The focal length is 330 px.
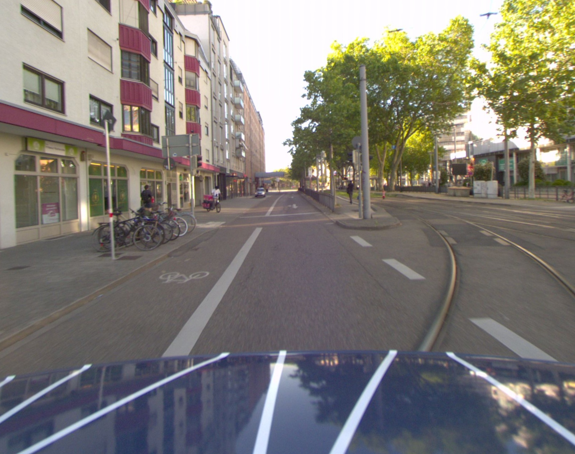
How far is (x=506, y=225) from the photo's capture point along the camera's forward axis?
1398cm

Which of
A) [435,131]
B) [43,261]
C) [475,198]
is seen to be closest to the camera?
[43,261]

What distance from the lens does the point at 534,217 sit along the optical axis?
55.0 ft

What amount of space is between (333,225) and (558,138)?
1443cm

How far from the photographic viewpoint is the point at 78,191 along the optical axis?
1255 centimetres

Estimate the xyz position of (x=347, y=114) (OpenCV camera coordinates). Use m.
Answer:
(3.58, -6.70, 18.74)

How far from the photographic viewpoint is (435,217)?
17780mm

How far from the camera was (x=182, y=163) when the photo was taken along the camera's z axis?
21.3m

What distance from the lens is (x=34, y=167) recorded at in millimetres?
10364

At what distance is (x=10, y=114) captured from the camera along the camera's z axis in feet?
25.8

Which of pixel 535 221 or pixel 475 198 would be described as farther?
pixel 475 198

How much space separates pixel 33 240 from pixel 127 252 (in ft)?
13.2

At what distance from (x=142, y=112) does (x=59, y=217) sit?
23.7ft

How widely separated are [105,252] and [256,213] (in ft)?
45.6

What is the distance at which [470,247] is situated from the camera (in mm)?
9310

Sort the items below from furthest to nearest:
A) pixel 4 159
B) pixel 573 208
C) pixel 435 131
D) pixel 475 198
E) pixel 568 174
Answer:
pixel 568 174
pixel 435 131
pixel 475 198
pixel 573 208
pixel 4 159

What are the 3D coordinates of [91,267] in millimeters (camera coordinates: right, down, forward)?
(-4409, 890, 7417)

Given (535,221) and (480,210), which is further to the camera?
(480,210)

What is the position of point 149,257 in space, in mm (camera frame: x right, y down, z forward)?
(-3578, 749, 8508)

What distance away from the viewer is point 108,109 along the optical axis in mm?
14693

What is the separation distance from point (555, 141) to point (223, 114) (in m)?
34.1

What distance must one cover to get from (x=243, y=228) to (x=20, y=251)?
24.7ft

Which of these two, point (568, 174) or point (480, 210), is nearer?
point (480, 210)
